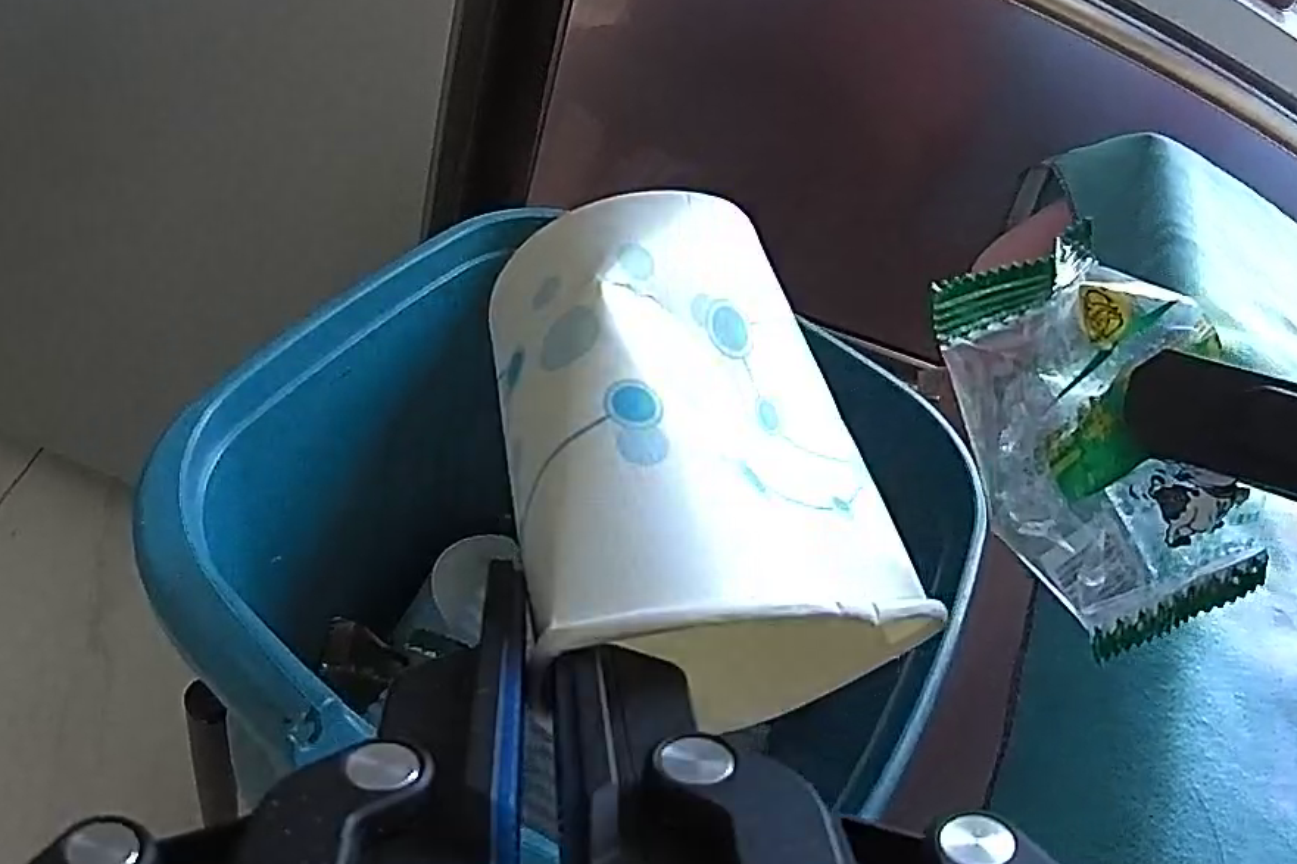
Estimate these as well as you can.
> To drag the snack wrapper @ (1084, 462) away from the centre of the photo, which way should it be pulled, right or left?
right
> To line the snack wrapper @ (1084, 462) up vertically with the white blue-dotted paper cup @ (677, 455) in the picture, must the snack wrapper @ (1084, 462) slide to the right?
no
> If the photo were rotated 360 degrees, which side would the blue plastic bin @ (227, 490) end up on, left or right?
left
